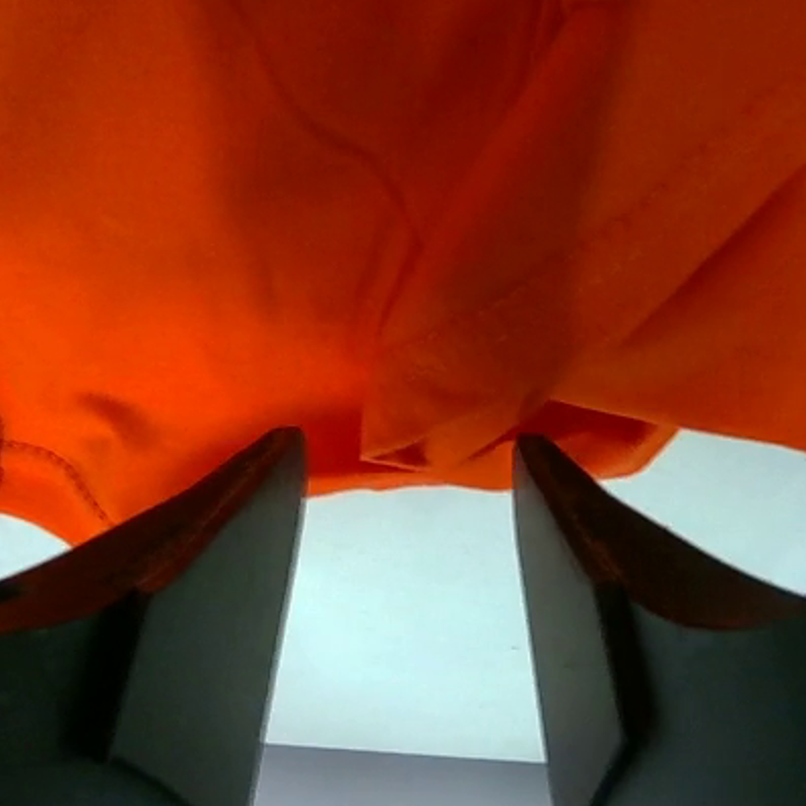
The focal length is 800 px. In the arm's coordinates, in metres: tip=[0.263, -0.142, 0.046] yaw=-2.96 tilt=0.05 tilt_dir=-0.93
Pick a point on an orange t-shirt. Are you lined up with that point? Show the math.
Orange t-shirt: at (305, 118)
Going straight down, the gripper lands at: (409, 439)
Error right in the picture ≈ -0.016 m
Error up in the picture ≈ 0.055 m
Picture right, in the arm's axes = (cos(yaw), sin(yaw)) = (cos(-2.96), sin(-2.96)) = (-0.984, -0.181)
Picture up, in the arm's axes = (-sin(yaw), cos(yaw)) = (0.181, -0.984)
Move = error right * picture right + error up * picture up = -0.016 * (-0.984, -0.181) + 0.055 * (0.181, -0.984) = (0.026, -0.051) m
Target = tip + move = (0.263, -0.142) + (0.026, -0.051) = (0.289, -0.193) m
Distance to move = sqrt(0.026^2 + (-0.051)^2) = 0.057 m
Lined up (within 0.02 m)? 0.057 >= 0.02, so no
